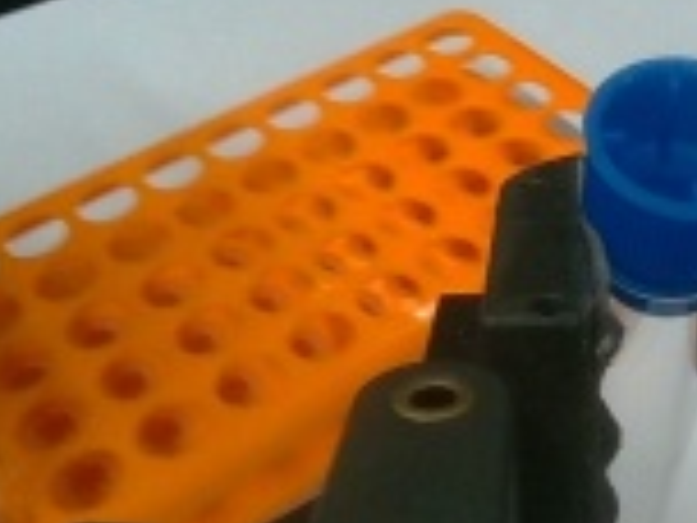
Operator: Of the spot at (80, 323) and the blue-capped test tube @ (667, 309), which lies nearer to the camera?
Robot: the blue-capped test tube @ (667, 309)
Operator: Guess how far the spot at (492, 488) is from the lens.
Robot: 57 mm
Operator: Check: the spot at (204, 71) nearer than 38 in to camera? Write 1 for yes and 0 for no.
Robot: 1
